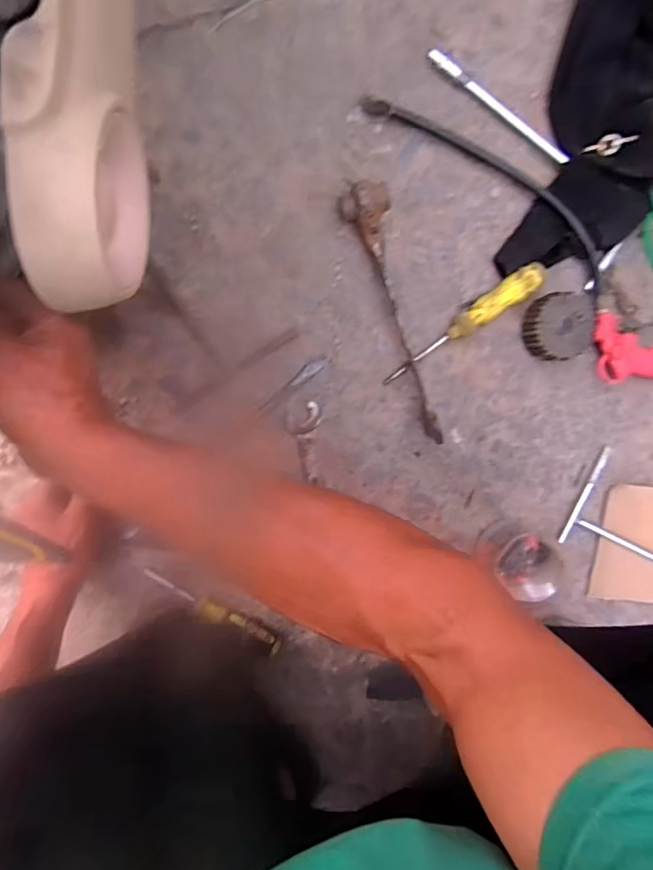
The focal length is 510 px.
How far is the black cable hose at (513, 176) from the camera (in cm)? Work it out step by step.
Edges: (372, 96), (606, 293)
True size across the view ≈ 32.7 cm
Size in the image = √((606 − 372)² + (293 − 96)²) = 306 px
Distance from the camera = focal length × true size ÷ size in the image = 510 × 32.7 ÷ 306 = 54.5 cm
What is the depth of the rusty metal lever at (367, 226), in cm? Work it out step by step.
Edges: (370, 180), (426, 436)
True size across the view ≈ 27.8 cm
Size in the image = √((426 − 370)² + (436 − 180)²) = 262 px
Distance from the camera = focal length × true size ÷ size in the image = 510 × 27.8 ÷ 262 = 54.1 cm
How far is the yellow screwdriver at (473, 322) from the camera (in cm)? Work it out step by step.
Edges: (386, 379), (544, 272)
True size across the view ≈ 20.6 cm
Size in the image = √((544 − 386)² + (379 − 272)²) = 191 px
Distance from the camera = focal length × true size ÷ size in the image = 510 × 20.6 ÷ 191 = 55.0 cm
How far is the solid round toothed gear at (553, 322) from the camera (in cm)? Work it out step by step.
Edges: (521, 326), (594, 326)
True size across the view ≈ 8.0 cm
Size in the image = 594 − 521 = 73 px
Distance from the camera = focal length × true size ÷ size in the image = 510 × 8.0 ÷ 73 = 55.9 cm
